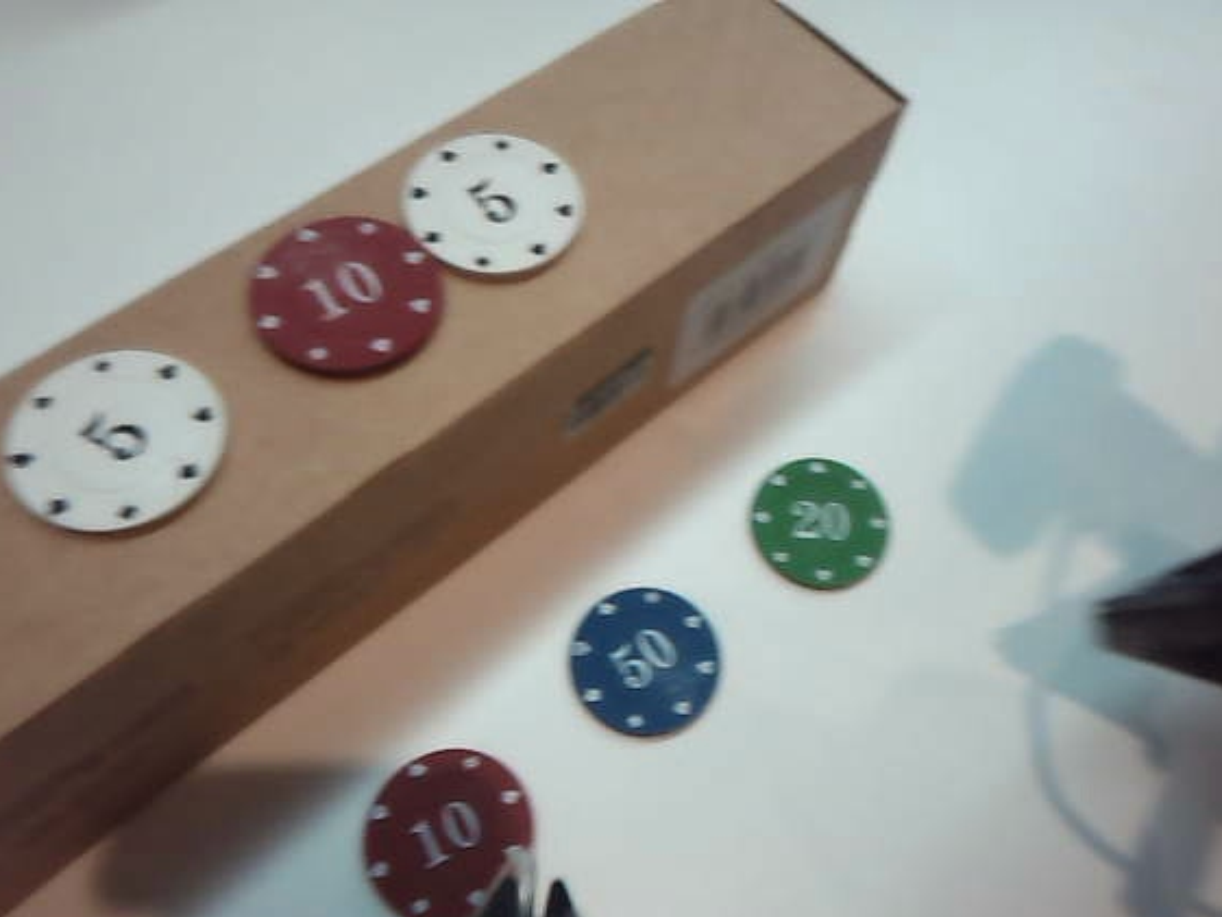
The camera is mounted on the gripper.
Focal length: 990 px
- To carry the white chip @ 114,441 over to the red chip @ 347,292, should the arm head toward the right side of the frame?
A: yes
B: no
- A
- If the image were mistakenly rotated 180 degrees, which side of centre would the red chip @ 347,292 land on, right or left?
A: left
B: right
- B
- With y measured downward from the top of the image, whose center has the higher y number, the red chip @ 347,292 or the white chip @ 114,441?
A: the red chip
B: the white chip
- B
